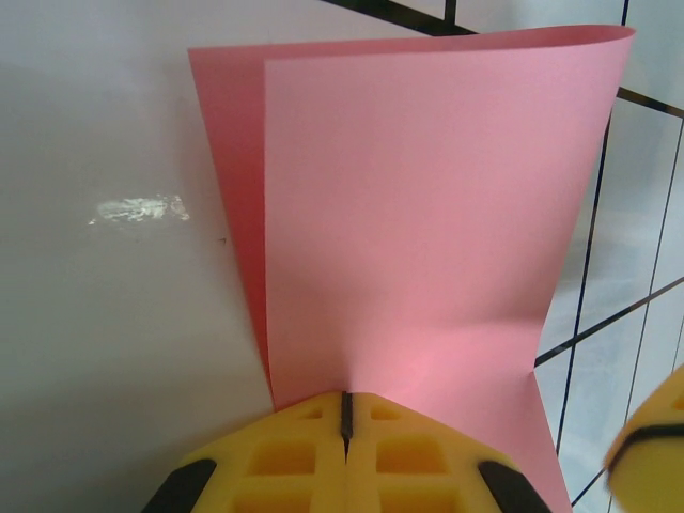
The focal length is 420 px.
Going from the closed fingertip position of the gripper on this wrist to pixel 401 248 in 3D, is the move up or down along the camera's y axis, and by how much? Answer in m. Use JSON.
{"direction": "up", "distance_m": 0.036}

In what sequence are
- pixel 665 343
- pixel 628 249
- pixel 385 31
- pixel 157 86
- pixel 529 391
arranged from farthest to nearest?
pixel 665 343 → pixel 628 249 → pixel 529 391 → pixel 385 31 → pixel 157 86

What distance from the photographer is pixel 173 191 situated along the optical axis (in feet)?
0.21

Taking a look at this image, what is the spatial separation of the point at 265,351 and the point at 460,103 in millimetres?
63

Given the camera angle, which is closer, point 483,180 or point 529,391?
point 483,180

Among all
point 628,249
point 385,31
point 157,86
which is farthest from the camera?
point 628,249

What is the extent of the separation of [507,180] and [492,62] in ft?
0.09

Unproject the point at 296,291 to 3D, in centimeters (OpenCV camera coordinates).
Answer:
(-0.8, 0.6, 7.8)

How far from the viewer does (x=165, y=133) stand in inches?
2.39

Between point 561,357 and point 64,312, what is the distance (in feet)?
0.57

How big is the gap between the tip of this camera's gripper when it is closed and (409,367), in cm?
2.0

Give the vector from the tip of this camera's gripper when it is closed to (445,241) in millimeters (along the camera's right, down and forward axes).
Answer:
(23, -38, 3)

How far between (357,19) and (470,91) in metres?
0.03

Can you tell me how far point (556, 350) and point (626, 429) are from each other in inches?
3.48

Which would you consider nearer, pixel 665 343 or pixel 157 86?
pixel 157 86

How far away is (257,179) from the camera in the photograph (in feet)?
0.23

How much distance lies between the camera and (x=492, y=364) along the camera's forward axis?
12.9 centimetres

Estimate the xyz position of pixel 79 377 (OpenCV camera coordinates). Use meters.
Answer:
(-0.037, 0.017, 0.060)

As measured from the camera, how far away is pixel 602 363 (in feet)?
0.68

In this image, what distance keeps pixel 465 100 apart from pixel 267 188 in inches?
1.81

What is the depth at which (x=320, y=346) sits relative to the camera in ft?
0.28

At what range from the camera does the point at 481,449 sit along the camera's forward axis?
6.7 cm

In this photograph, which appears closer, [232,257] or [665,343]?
[232,257]

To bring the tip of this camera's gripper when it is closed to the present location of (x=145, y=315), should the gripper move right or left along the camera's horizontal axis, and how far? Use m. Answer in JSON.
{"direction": "left", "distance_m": 0.031}

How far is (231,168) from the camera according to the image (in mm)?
67

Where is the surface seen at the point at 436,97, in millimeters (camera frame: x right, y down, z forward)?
(19, -31, 82)

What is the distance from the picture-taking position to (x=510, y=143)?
0.10 metres
